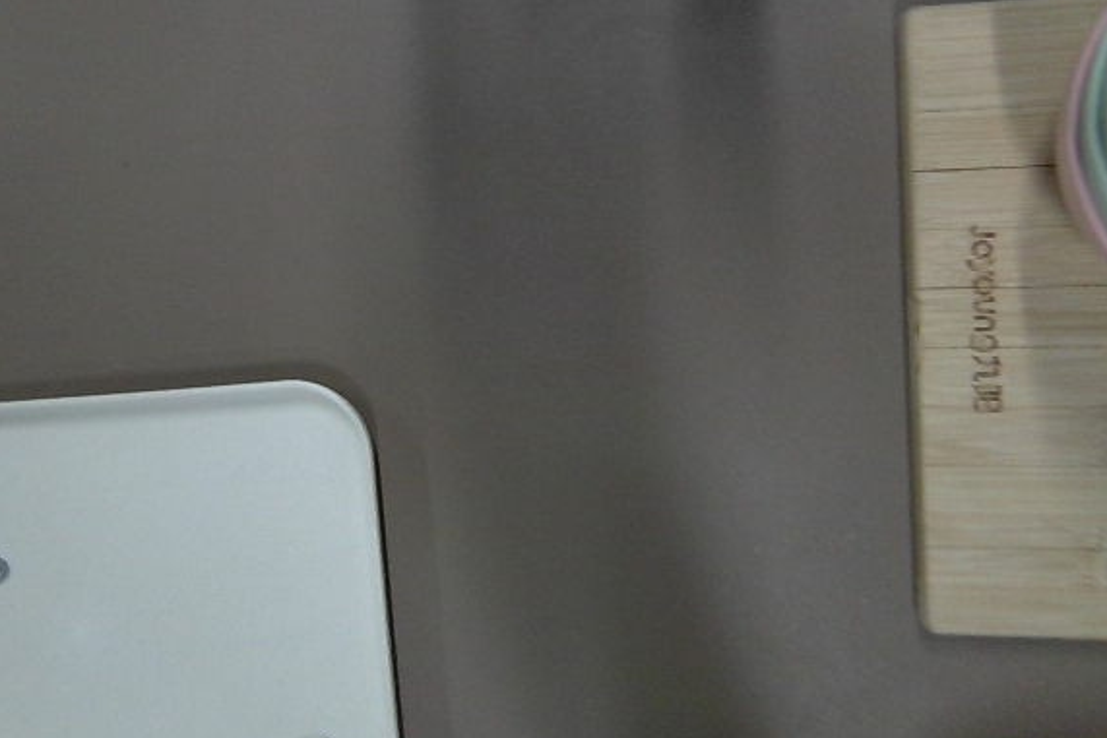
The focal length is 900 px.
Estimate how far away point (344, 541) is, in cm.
39.5
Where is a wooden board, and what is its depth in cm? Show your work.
Pixel: (1022, 318)
Edge pixels: (1017, 2), (1031, 635)
Span in pixels = sqrt((1031 - 1017)^2 + (635 - 2)^2) = 633 px
Physical span ≈ 23.8 cm
Depth = focal length * physical span / span in pixels = 900 * 23.8 / 633 = 33.8 cm
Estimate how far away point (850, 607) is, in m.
0.360
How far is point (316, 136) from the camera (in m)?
0.399
